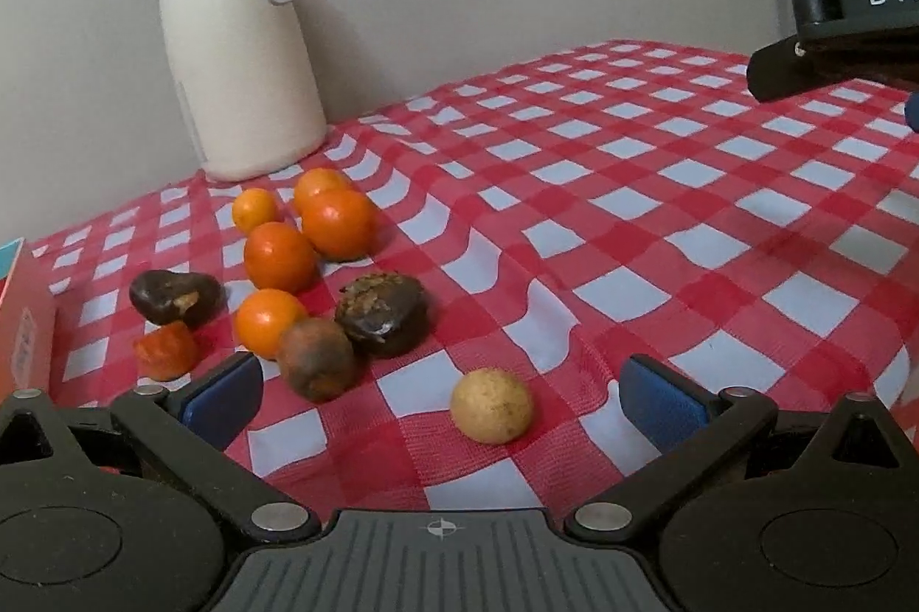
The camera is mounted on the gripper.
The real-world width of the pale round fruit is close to 2.7cm.
